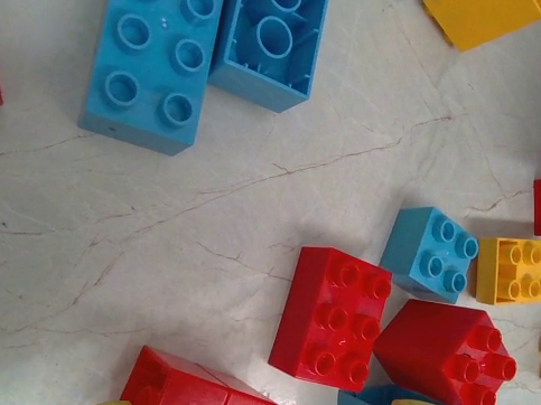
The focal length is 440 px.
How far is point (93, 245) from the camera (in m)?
0.137
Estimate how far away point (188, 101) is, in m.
0.125
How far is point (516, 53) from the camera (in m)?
0.233
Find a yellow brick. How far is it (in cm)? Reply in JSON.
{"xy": [524, 270], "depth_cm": 21.3}
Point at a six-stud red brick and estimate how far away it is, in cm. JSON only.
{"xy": [332, 316], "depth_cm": 15.6}
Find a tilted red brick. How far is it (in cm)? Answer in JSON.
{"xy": [444, 351], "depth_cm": 16.4}
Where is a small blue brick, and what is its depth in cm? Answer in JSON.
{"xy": [431, 252], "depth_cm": 18.1}
